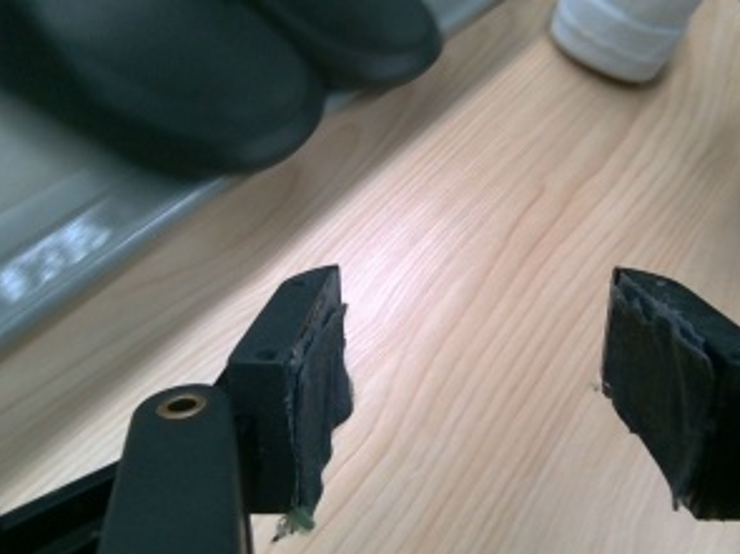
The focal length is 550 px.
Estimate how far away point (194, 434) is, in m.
0.07
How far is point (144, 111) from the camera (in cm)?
20.6
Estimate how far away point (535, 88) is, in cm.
33.3
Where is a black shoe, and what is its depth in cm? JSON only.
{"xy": [189, 83], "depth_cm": 21.7}
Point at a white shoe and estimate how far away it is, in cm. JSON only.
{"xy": [618, 33], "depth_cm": 32.4}
